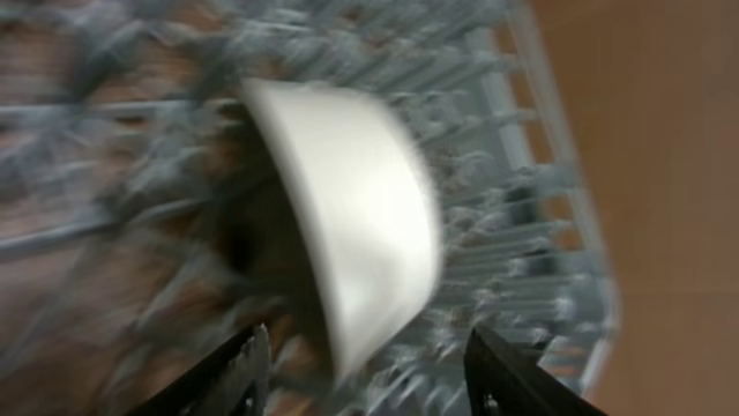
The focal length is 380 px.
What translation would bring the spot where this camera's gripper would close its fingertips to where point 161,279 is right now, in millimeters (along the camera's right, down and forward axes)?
(-100, 0, 87)

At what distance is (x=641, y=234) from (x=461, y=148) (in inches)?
11.42

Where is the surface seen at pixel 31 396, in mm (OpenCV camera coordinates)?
(-127, 72, 142)

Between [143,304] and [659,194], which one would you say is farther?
[659,194]

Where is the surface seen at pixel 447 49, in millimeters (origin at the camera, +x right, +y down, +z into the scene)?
(88, -170, 402)

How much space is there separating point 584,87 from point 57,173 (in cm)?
55.5

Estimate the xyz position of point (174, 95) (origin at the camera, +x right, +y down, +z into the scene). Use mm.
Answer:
(-104, -61, 203)

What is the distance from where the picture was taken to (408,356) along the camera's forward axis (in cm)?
26.6

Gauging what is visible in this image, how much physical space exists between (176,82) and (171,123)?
0.025 m

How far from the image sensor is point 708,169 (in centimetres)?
42.7

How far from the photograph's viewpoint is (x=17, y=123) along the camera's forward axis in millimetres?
152

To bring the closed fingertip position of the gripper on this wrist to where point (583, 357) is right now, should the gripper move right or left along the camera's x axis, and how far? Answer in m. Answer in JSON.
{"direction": "right", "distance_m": 0.178}

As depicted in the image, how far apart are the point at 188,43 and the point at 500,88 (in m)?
0.291

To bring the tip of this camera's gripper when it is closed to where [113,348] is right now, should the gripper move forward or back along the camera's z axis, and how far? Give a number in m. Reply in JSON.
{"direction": "forward", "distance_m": 0.068}

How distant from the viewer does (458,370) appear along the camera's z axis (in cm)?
27.1

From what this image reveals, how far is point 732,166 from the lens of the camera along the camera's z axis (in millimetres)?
414

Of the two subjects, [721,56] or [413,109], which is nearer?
[413,109]

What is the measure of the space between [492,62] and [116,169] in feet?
1.166

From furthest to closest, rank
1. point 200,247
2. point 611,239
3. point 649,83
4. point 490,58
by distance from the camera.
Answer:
point 611,239 > point 649,83 > point 490,58 > point 200,247

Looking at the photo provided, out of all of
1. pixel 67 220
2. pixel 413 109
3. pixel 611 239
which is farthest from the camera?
pixel 611 239

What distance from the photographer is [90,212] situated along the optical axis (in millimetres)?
164

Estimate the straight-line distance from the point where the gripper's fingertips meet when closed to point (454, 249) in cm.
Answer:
25.3

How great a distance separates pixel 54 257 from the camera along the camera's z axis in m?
0.153

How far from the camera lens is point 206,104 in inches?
8.37

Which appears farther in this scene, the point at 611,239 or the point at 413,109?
the point at 611,239

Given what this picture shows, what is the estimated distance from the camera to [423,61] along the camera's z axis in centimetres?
37.9

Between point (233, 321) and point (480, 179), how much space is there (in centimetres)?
27.5
